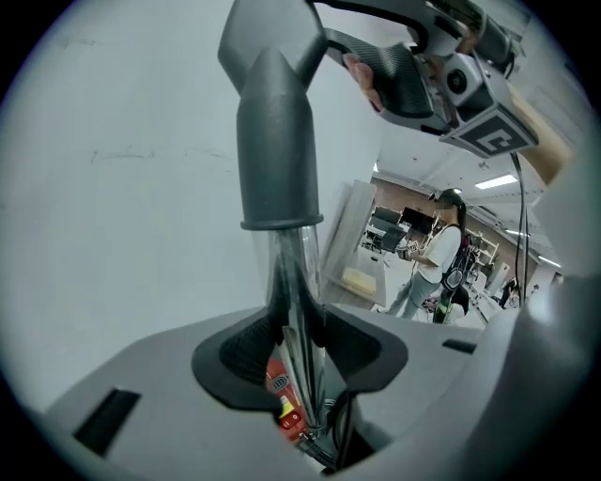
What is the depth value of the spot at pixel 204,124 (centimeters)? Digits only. 15.7
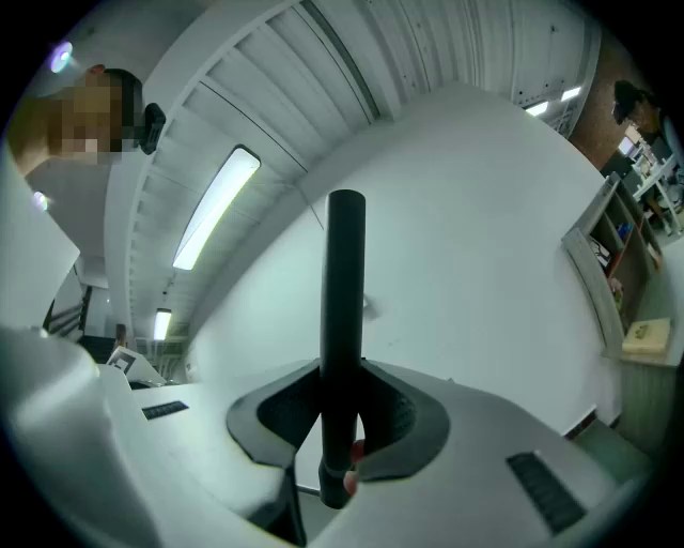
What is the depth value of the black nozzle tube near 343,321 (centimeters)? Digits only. 7.8
